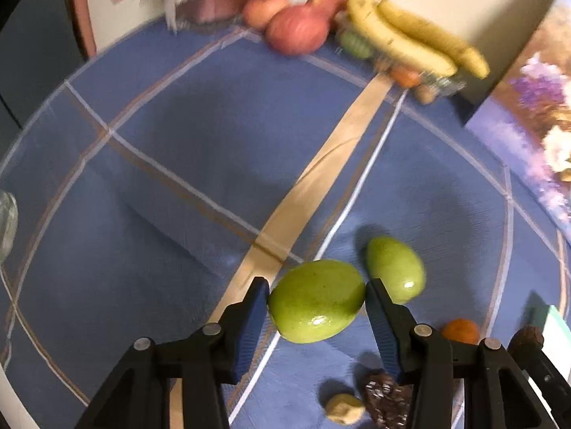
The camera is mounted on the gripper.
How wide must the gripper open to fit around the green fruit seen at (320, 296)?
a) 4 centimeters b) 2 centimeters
a
